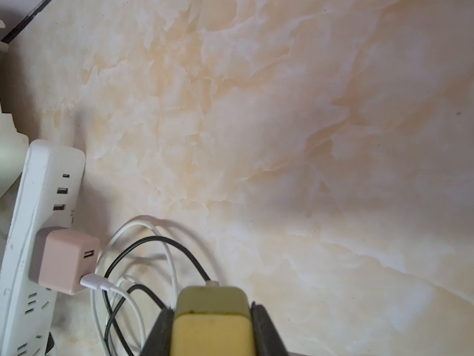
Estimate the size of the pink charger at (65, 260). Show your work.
Real size ≈ 4.1 cm
Edge pixels: (43, 255), (94, 268)
Size in the image = sqrt((94 - 43)^2 + (268 - 255)^2) = 53 px
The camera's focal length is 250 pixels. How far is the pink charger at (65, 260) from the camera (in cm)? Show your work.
Depth = focal length * real size / size in the image = 250 * 4.1 / 53 = 19.3 cm
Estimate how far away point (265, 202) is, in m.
0.15
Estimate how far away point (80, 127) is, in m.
0.25
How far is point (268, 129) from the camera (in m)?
0.15
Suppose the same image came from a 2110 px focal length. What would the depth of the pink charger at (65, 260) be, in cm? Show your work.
Depth = focal length * real size / size in the image = 2110 * 4.1 / 53 = 163.2 cm
